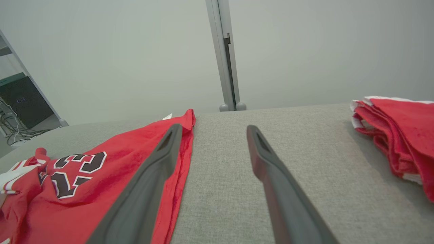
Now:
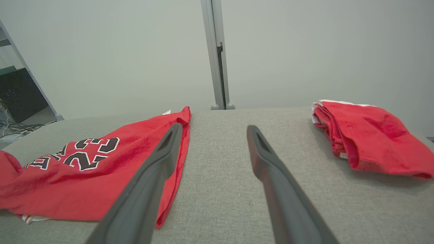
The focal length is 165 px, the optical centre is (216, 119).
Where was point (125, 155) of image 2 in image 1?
[110, 176]
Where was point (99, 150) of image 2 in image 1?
[81, 170]
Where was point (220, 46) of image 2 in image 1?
[227, 38]
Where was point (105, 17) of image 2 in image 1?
[100, 13]
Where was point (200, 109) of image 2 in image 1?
[207, 110]
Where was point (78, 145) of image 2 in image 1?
[57, 164]
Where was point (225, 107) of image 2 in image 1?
[235, 108]
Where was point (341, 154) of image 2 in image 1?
[407, 174]
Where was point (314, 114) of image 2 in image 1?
[355, 116]
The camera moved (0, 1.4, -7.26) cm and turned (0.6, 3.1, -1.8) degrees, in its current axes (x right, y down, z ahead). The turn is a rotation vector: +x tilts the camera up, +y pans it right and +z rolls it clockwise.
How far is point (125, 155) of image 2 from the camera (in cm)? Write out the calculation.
In image 1: (110, 176)
Lens distortion: small
Corrected for the turn = (110, 176) rotated by (-0.6, -3.1, 1.8) degrees = (95, 177)
Disparity in x = 95 − 125 = -30 px
Pixels from centre = 95 − 216 = -121 px
Depth = (focal length × move right − pixels from centre × move ahead) ÷ disparity = (165 × 0 − (-121) × (-7.26)) ÷ (-30) = (0 − 878.46) ÷ (-30) = -878.46 ÷ (-30) = 29.3 cm
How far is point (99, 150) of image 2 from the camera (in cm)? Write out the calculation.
In image 1: (81, 170)
Lens distortion: small
Corrected for the turn = (81, 170) rotated by (-0.6, -3.1, 1.8) degrees = (63, 170)
Disparity in x = 63 − 99 = -36 px
Pixels from centre = 63 − 216 = -153 px
Depth = (focal length × move right − pixels from centre × move ahead) ÷ disparity = (165 × 0 − (-153) × (-7.26)) ÷ (-36) = (0 − 1110.78) ÷ (-36) = -1110.78 ÷ (-36) = 30.9 cm
